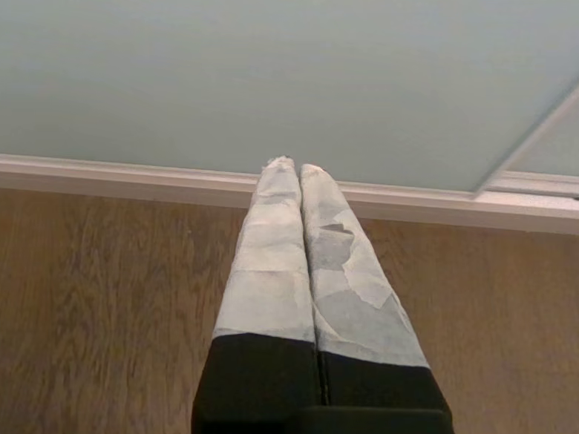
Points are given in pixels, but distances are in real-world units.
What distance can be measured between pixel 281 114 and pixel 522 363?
482 millimetres

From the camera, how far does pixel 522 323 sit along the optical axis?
730 mm

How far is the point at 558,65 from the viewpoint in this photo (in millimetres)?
528

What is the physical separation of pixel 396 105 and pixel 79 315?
1.661 ft

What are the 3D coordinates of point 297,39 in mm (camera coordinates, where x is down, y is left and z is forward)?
(-184, -8, 493)

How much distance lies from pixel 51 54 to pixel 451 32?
16.67 inches

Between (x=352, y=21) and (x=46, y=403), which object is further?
(x=46, y=403)

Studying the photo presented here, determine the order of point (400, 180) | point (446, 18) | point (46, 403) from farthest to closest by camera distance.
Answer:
1. point (400, 180)
2. point (46, 403)
3. point (446, 18)

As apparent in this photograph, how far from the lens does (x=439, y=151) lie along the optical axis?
0.680 metres

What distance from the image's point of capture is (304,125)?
0.630m

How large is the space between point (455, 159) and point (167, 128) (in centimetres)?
40.7

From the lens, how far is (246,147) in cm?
68.5

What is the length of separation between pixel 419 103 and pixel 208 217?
1.126 feet

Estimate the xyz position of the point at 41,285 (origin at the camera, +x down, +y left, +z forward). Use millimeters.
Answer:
(99, 355, 662)

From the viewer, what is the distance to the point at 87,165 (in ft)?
2.358

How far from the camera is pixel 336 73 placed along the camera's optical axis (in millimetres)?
537

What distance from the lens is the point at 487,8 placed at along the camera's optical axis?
1.495 feet

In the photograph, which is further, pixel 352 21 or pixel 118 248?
pixel 118 248

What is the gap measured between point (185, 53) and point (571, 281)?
0.665 m

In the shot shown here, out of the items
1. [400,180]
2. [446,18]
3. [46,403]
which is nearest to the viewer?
[446,18]

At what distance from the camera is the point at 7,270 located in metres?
0.666

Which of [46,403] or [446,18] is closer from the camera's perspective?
[446,18]

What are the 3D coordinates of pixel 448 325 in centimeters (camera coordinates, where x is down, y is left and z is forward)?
(15.6, -22.9, 71.7)
